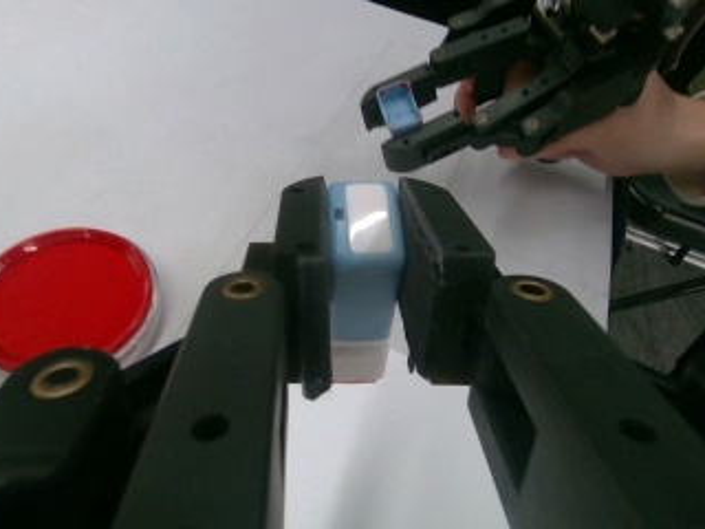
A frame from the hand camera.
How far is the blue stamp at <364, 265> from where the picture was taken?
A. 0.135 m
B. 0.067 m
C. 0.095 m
C
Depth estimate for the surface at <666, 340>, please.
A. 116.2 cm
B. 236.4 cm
A
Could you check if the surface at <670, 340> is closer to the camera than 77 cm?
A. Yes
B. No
B
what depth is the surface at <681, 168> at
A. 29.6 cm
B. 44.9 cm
A
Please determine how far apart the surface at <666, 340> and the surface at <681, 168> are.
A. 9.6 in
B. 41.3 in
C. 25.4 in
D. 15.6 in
B
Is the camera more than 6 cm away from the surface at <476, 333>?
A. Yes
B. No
A
